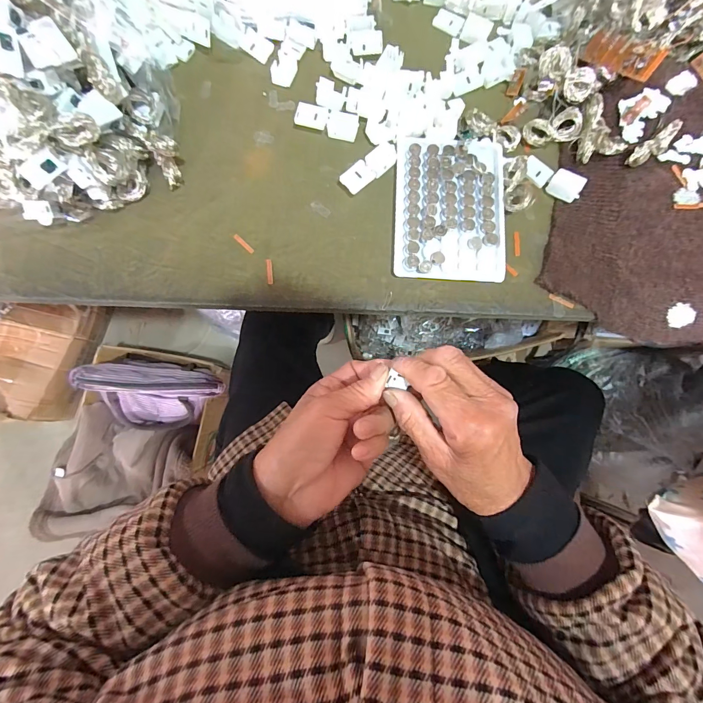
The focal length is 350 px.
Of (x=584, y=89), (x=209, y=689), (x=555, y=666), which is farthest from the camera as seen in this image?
(x=584, y=89)

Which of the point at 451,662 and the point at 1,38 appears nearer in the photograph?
the point at 451,662

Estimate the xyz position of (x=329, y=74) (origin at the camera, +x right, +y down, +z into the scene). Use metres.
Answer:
(-0.020, -0.254, 0.319)

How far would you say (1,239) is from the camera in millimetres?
293

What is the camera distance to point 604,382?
0.830 meters

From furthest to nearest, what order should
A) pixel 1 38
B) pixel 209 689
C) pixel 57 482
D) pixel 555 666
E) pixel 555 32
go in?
pixel 57 482
pixel 555 32
pixel 1 38
pixel 555 666
pixel 209 689

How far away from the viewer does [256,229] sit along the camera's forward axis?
301 mm

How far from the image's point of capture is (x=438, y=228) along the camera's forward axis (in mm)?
295

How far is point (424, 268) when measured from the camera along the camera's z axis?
0.949 feet

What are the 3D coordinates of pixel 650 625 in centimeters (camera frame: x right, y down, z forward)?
(19.0, 17.4, 22.0)

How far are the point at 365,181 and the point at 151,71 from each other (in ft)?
0.709

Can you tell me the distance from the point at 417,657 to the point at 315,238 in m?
0.287

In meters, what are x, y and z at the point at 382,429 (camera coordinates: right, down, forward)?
(0.022, 0.056, 0.250)

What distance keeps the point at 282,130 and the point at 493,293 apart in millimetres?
239

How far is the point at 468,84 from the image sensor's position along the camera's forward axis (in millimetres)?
321

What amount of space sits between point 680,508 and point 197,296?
2.237ft

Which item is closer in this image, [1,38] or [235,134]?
[1,38]

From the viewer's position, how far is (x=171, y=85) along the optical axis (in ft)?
1.040

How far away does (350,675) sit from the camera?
0.166m

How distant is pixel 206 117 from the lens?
0.315 m

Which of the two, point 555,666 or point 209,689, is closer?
point 209,689

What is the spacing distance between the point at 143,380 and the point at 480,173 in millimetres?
727

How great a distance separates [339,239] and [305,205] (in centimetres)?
4.4
